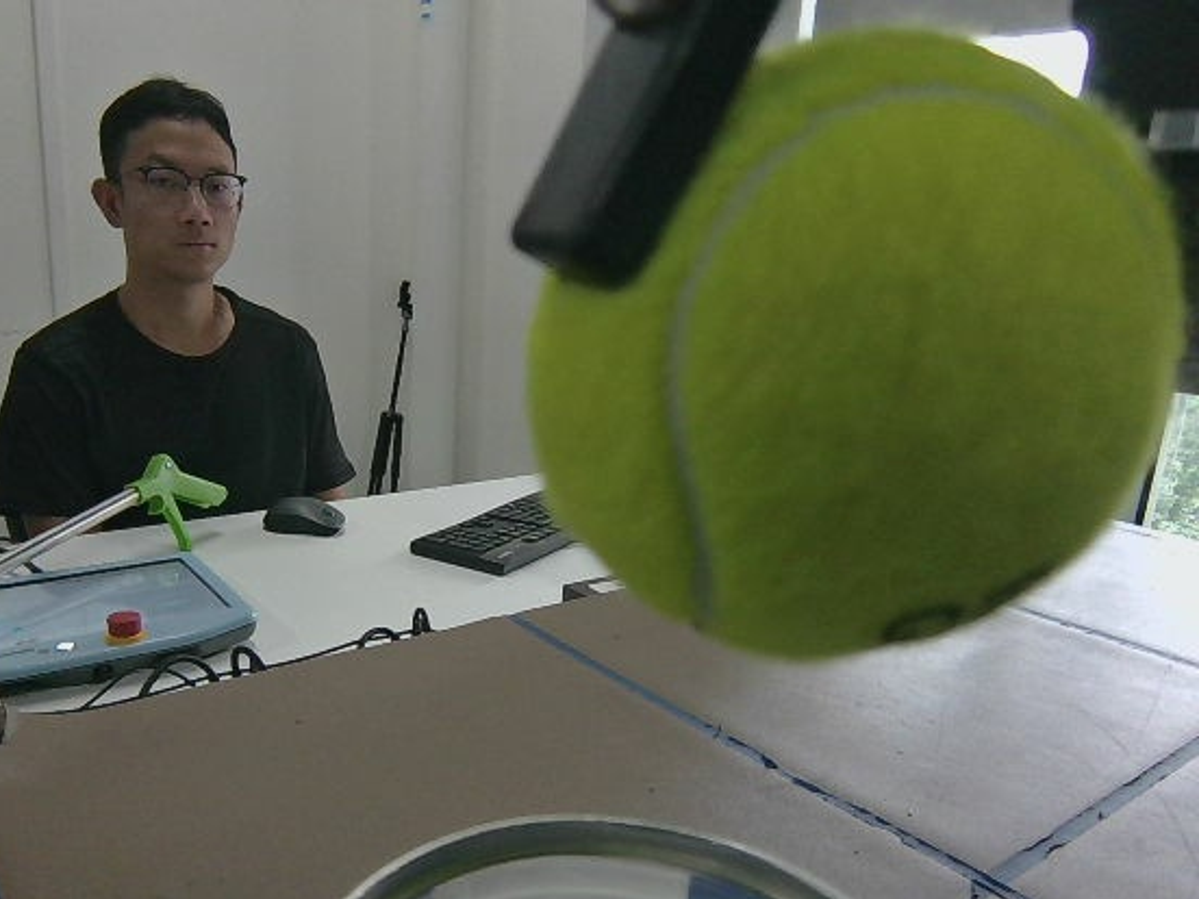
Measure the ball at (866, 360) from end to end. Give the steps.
Physical size ≈ 11.0 cm
Endpoints: (638, 594), (1109, 113)
Size in the image = sqrt((1109 - 638)^2 + (594 - 113)^2) = 673 px
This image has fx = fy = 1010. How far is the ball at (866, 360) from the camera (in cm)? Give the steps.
Distance from the camera = focal length * physical size / size in the image = 1010 * 11.0 / 673 = 16.5 cm
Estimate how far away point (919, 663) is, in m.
0.751
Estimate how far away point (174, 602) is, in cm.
99.7
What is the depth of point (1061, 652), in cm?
78.2
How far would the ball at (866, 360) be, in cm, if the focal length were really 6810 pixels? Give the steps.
Distance from the camera = focal length * physical size / size in the image = 6810 * 11.0 / 673 = 111.3 cm
